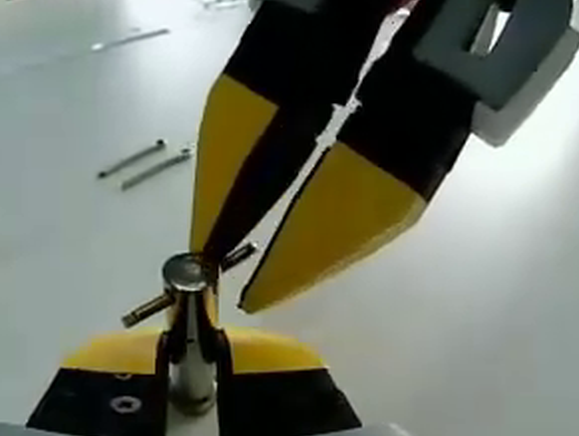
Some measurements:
Q1. Is the short metal pin @ <193, 333> less than 22 centimetres out from the lens?
A1. yes

Q2. How far apart, point to point, are the spot at <309, 267> and the spot at <496, 371>? (in centimetres) No need to be exact. Write numbers in words.
A2. twelve centimetres

Q3. Is it the case that the spot at <309, 267> lies farther from the camera than the spot at <325, 303>?
A3. no

Q4. Give me the depth of the spot at <496, 371>. (in centimetres) No need to be exact. Write numbers in words.
A4. fifteen centimetres

Q5. Is the spot at <207, 285> farther from the camera than the spot at <182, 168>, or is it the other way around?
A5. the spot at <182, 168>

